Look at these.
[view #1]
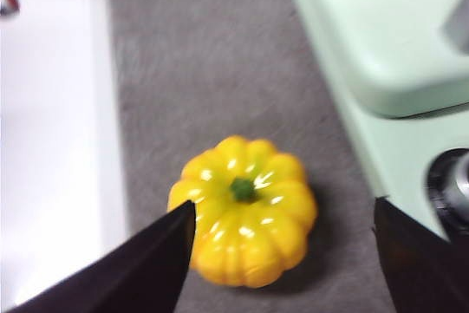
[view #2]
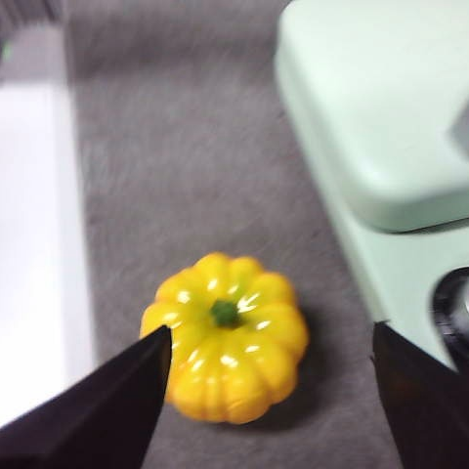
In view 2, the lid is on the right.
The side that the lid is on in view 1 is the right.
